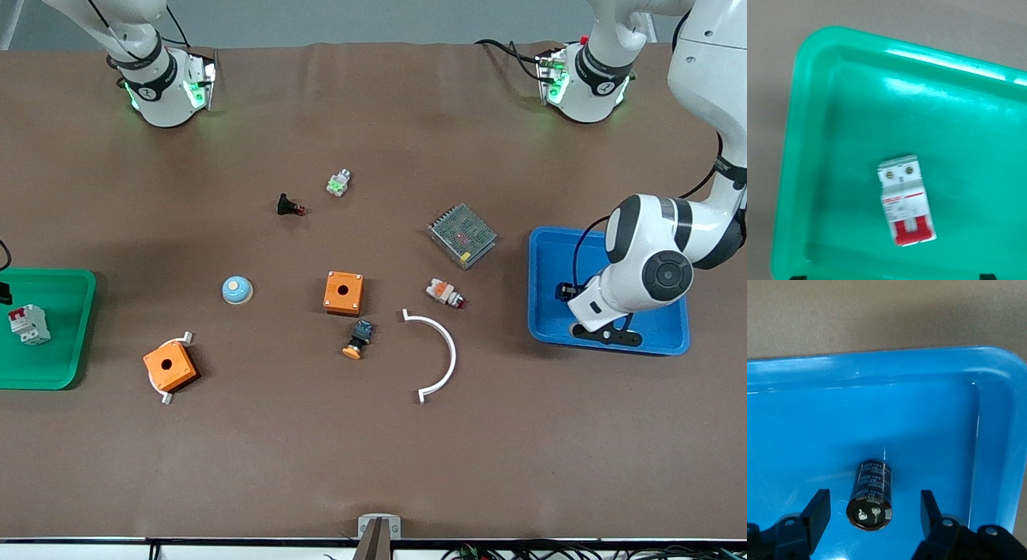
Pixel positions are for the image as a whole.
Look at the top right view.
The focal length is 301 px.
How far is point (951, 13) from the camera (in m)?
0.270
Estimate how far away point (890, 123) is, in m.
0.293
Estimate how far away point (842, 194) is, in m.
0.311
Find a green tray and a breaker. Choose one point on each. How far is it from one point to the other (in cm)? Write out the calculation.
Green tray: pixel (803, 240), depth ≈ 32.0 cm
Breaker: pixel (906, 201), depth ≈ 25.6 cm
Gap in the image plane ≈ 12.2 cm
Depth gap = 32.0 − 25.6 = 6.4 cm
Straight-line distance = √(gap in the image plane² + depth gap²) = √(12.2² + 6.4²) = 13.8 cm
